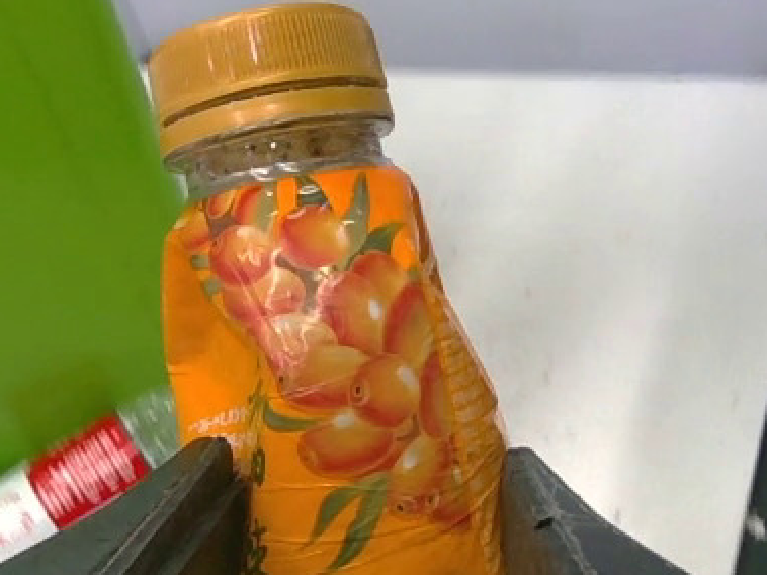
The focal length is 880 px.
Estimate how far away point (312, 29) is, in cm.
13.4
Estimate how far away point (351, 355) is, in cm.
12.5
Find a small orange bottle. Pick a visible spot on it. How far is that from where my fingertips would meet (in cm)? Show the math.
Where the fingertips would meet: pixel (367, 463), depth: about 14.9 cm
Small orange bottle: pixel (328, 373), depth: about 12.4 cm
Ahead = object depth - fingertip depth = 12.4 - 14.9 = -2.5 cm
Right of the fingertips: about -0.5 cm
Down from the fingertips: about -1.5 cm
Straight-line distance = sqrt(ahead^2 + right^2 + down^2) = sqrt((-2.5)^2 + (-0.5)^2 + (-1.5)^2) = 3.0 cm
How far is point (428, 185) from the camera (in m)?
0.66
